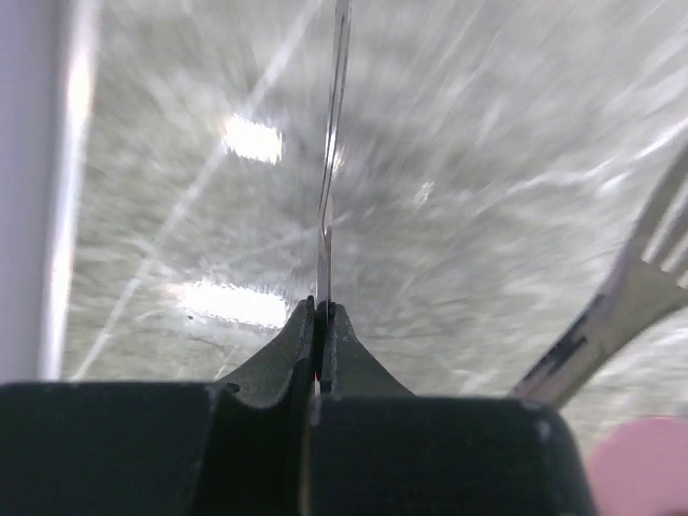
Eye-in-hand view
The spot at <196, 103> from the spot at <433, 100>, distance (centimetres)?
13.9 cm
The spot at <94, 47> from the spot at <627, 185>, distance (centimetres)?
33.4 cm
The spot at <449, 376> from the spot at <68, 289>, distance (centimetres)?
25.8 cm
